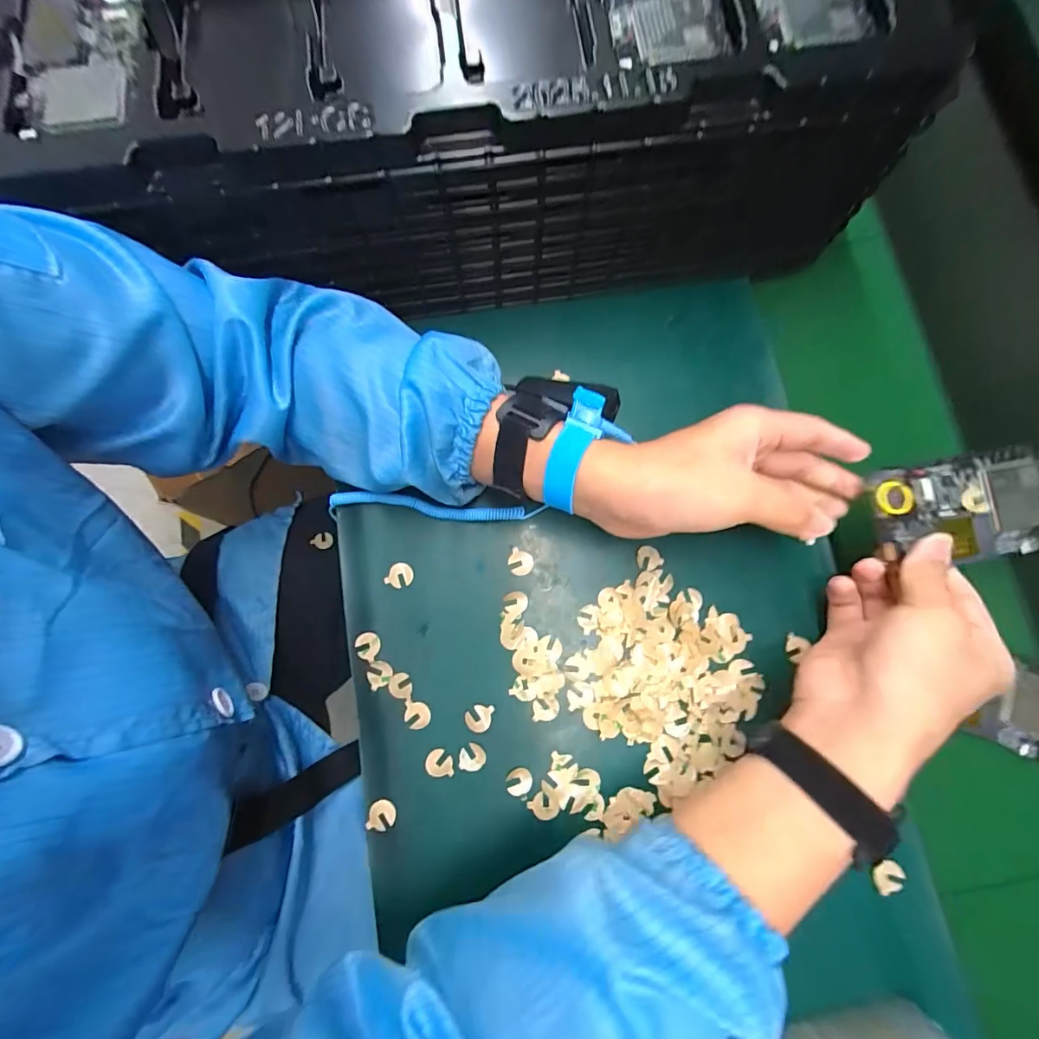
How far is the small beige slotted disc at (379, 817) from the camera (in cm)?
31.8
